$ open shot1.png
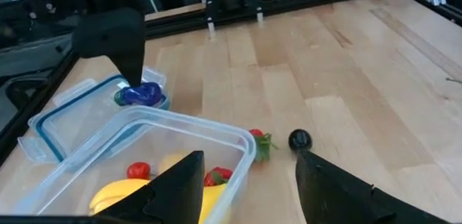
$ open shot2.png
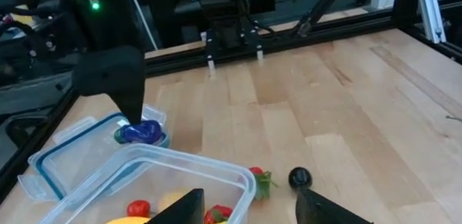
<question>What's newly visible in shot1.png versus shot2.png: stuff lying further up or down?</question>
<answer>down</answer>
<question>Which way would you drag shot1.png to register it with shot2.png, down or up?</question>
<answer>down</answer>
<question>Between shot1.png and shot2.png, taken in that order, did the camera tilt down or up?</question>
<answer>up</answer>
